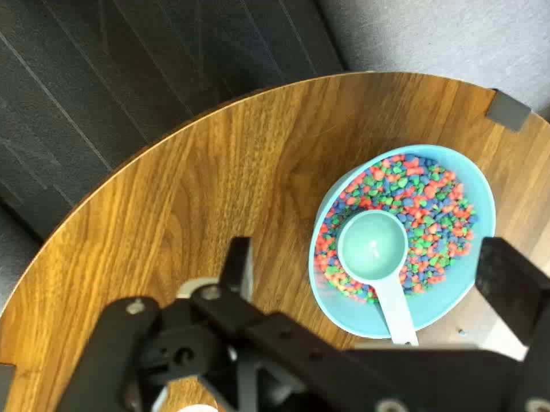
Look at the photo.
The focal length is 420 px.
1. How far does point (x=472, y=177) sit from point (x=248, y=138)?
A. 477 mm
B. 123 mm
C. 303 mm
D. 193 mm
D
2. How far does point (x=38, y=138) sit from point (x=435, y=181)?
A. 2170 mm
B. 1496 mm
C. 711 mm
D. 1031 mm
D
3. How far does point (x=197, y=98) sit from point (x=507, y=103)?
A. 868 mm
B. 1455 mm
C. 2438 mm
A
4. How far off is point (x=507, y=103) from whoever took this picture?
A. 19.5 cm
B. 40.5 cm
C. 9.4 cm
B
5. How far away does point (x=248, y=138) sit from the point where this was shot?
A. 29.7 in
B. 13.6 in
B
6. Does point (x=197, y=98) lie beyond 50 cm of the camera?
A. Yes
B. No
A
